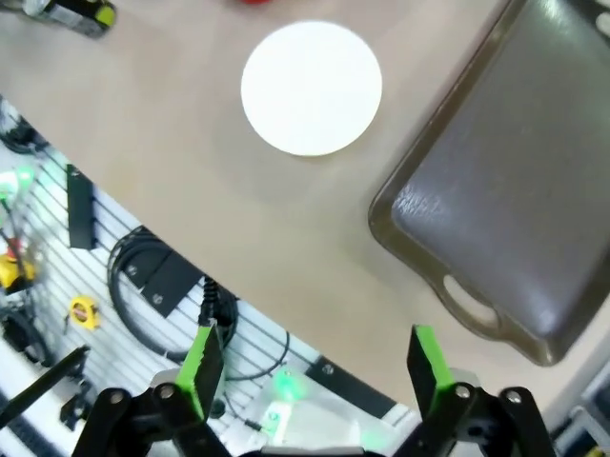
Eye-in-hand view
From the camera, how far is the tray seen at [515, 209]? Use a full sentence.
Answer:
Measured from the camera, the tray seen at [515, 209] is 0.302 m away.
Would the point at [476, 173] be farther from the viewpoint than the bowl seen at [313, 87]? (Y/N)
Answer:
Y
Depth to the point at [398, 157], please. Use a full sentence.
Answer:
The point at [398, 157] is at a depth of 0.311 m.
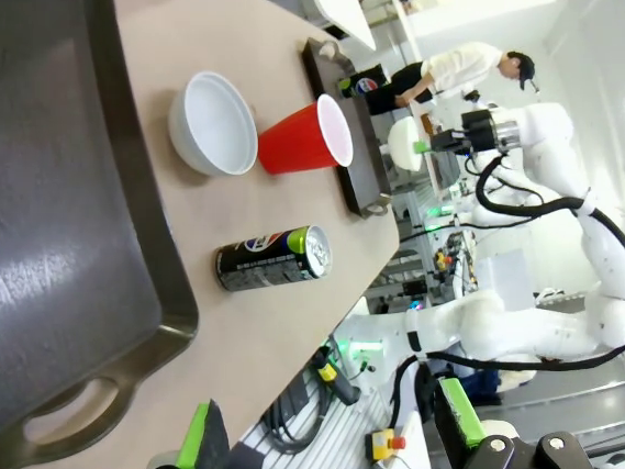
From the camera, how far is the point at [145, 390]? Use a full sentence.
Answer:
Measured from the camera, the point at [145, 390] is 0.313 m away.
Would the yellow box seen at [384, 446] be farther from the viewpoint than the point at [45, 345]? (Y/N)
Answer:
Y
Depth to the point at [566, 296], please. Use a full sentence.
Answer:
The point at [566, 296] is at a depth of 3.740 m.
